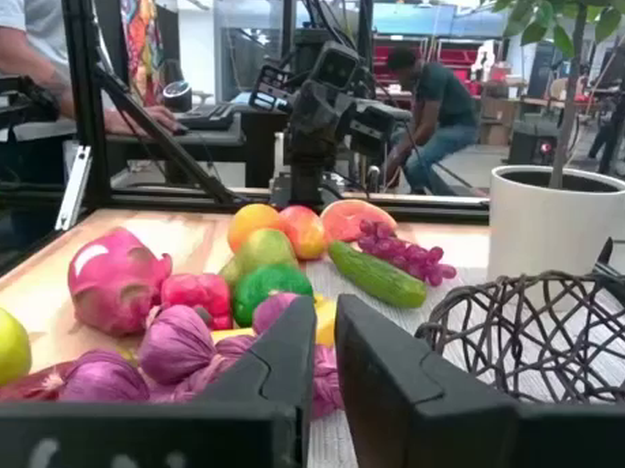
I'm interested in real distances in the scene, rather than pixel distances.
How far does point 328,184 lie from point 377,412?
0.703 metres

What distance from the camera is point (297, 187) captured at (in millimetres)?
740

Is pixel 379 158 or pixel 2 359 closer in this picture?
pixel 2 359

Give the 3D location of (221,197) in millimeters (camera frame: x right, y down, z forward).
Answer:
(-167, -66, 794)

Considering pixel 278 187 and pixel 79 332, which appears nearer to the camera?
pixel 79 332

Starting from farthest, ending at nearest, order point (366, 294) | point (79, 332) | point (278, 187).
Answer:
point (278, 187)
point (366, 294)
point (79, 332)

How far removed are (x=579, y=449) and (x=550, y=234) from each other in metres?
0.490

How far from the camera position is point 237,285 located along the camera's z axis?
394 mm

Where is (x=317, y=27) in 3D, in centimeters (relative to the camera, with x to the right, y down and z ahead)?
(0.6, -27.9, 59.9)

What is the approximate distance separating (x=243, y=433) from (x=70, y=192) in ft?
2.604

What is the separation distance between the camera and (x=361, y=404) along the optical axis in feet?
0.261

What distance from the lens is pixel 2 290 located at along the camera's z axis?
49.0 centimetres

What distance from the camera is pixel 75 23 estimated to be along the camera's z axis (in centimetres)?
66.6

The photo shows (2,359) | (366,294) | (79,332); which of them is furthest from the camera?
(366,294)

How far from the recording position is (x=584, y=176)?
20.37 inches

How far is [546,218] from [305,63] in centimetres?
35.2

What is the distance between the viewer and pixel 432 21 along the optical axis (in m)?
3.580

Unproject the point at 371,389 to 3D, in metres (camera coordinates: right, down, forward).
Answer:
(0.010, 0.027, 0.076)

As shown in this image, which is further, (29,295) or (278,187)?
(278,187)

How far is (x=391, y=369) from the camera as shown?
71 millimetres

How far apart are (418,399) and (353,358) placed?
0.024 meters

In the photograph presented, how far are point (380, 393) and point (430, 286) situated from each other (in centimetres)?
48.2

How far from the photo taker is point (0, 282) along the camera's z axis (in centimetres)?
50.7
